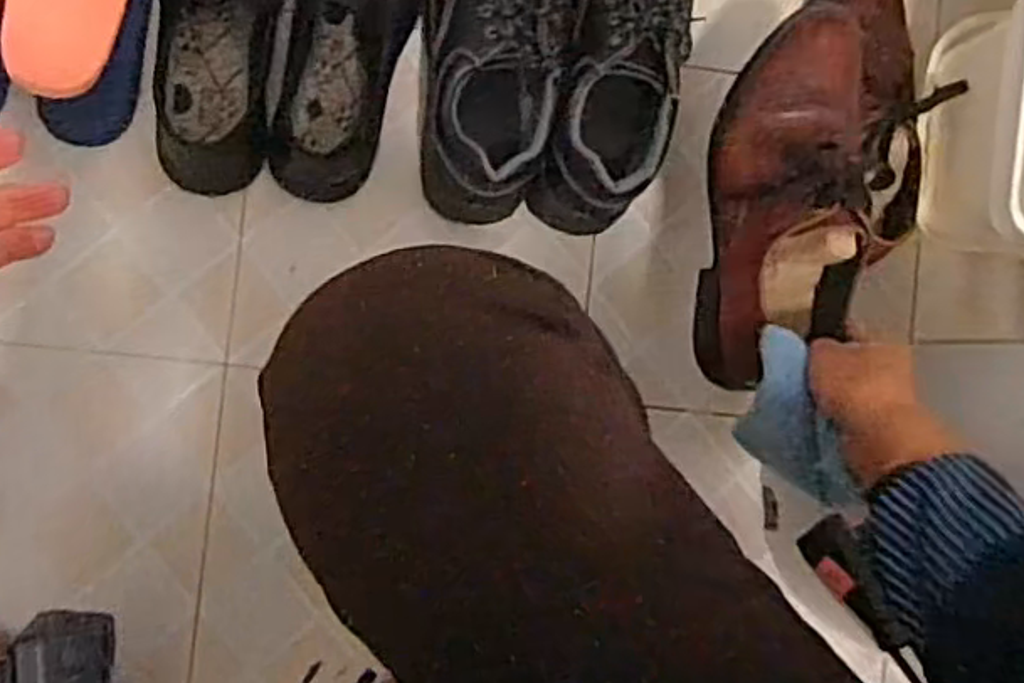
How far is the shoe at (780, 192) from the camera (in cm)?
69.1
